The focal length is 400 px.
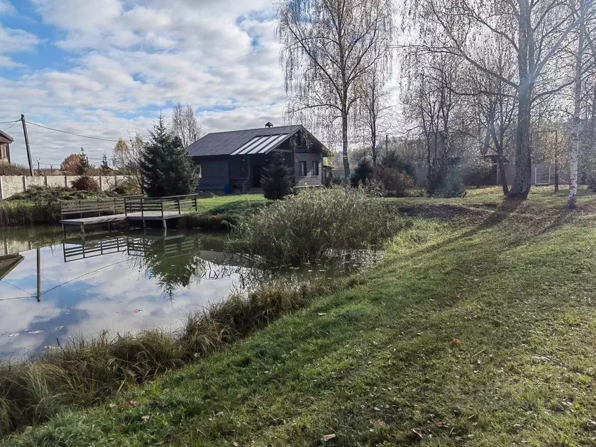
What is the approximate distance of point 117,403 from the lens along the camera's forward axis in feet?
12.4

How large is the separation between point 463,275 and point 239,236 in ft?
24.3

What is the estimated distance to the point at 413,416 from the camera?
2721mm

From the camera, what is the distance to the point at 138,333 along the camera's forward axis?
17.9 feet

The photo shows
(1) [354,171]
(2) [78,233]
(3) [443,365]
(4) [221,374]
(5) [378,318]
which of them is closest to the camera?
(3) [443,365]

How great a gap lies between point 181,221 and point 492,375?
16.0 m

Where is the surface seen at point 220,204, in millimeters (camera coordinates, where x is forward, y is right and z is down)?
(18672, -3608, -912)

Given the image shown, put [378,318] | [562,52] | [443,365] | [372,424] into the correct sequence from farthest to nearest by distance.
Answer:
[562,52] > [378,318] > [443,365] > [372,424]

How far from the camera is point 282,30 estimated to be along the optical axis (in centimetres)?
1791

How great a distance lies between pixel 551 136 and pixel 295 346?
25.7 metres

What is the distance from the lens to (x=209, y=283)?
9.06 m

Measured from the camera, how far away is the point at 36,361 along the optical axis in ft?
15.7

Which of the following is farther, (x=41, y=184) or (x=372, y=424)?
(x=41, y=184)

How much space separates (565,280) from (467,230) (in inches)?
212

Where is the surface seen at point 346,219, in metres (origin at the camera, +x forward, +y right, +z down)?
(10.81, 1.30, -0.10)

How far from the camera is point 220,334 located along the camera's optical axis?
17.6 feet

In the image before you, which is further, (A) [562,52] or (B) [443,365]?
(A) [562,52]

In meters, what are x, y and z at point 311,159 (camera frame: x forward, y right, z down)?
(30.05, 1.03, -4.80)

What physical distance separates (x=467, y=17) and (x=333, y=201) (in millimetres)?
7035

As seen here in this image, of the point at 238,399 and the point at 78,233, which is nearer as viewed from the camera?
the point at 238,399

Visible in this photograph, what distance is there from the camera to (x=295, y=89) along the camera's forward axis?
721 inches

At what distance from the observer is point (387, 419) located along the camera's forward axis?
274 centimetres

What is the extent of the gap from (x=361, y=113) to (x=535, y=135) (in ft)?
42.0
